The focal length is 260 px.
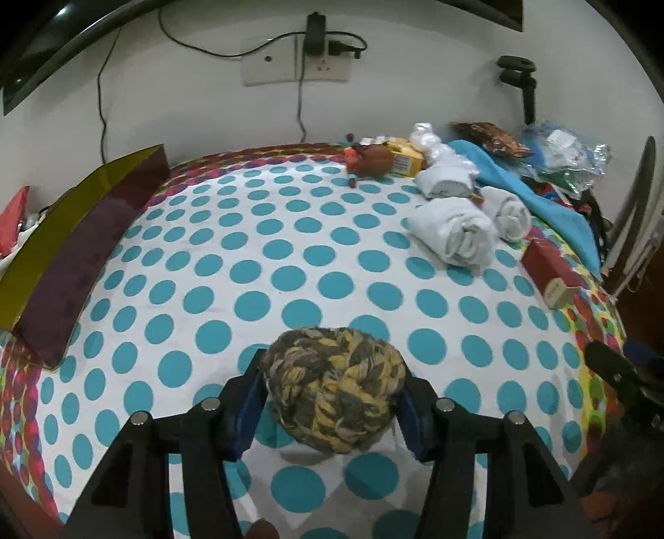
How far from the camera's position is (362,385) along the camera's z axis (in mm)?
81

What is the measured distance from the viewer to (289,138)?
383 mm

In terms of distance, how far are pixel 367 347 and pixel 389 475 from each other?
0.220 feet

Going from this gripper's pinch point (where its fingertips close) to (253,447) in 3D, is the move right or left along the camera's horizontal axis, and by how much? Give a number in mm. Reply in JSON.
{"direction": "left", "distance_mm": 35}

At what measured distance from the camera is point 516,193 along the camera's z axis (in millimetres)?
259

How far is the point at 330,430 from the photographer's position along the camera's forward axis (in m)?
0.077

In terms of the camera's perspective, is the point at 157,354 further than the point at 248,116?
No

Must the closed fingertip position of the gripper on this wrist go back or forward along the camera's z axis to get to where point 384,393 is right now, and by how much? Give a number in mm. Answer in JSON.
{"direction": "back", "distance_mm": 48}

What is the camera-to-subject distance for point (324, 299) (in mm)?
163

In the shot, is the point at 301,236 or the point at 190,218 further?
the point at 190,218

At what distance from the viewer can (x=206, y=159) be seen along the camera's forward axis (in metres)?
0.354

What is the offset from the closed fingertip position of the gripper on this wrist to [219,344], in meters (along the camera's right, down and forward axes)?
(-0.063, 0.000, 0.008)

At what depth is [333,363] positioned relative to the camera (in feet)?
0.275

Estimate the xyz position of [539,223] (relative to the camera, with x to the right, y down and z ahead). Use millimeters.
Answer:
(286, -85, 248)

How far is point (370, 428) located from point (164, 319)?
146 mm

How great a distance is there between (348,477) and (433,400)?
0.185 feet

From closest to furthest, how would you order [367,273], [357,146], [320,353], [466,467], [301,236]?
1. [466,467]
2. [320,353]
3. [367,273]
4. [301,236]
5. [357,146]

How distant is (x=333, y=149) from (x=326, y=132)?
0.058 metres

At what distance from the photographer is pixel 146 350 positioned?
13.1cm

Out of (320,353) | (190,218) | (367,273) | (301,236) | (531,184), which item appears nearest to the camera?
(320,353)

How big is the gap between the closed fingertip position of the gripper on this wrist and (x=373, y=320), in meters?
0.039

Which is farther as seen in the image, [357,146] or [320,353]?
[357,146]

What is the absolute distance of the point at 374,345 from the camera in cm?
9.3

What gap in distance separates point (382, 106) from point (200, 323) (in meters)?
0.434

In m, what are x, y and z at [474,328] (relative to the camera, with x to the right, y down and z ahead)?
(0.097, 0.028, 0.148)

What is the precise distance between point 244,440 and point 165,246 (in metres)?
0.200

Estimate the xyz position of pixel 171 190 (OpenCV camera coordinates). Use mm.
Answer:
(-212, -131, 282)
